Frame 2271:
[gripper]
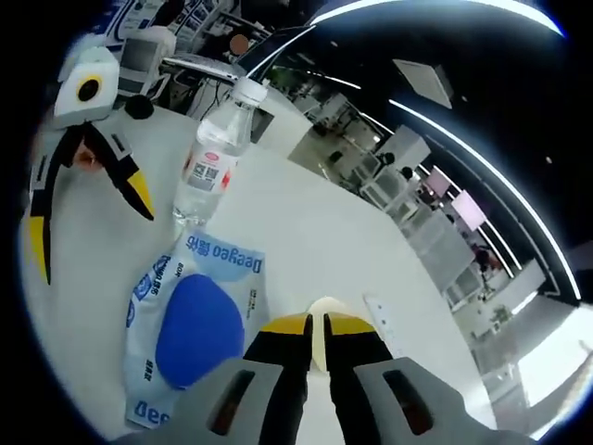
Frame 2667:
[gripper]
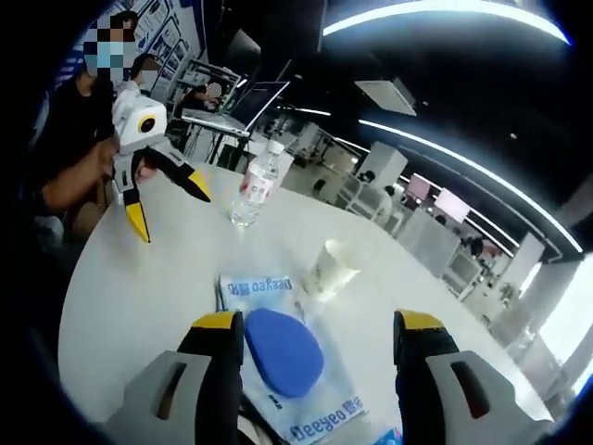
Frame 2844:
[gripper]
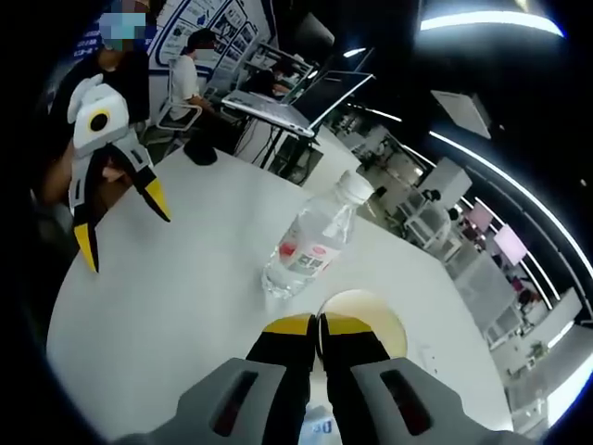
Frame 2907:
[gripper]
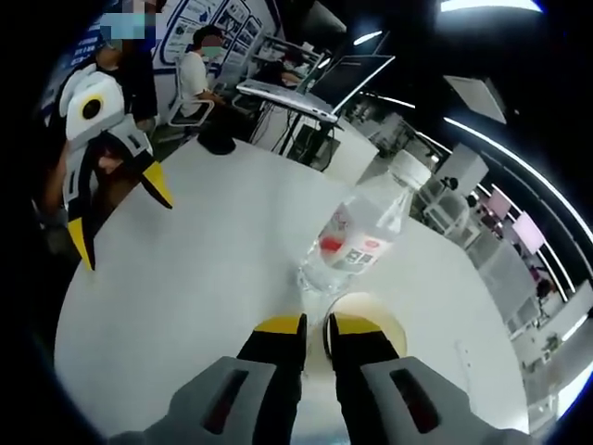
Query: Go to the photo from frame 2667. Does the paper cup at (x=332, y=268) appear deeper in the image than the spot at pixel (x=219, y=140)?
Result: No.
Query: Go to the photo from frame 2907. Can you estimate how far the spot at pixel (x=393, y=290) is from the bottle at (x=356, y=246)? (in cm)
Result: 19
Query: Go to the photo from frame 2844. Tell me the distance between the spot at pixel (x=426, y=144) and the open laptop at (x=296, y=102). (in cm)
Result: 504
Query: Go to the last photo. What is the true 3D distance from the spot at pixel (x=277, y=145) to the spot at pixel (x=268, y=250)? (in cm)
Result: 142
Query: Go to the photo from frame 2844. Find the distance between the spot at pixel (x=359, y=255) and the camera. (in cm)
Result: 45
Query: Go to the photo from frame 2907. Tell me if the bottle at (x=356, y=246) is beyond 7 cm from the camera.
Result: Yes.
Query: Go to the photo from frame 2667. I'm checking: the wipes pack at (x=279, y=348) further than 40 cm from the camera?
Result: No.
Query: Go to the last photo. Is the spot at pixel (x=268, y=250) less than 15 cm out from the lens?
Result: No.
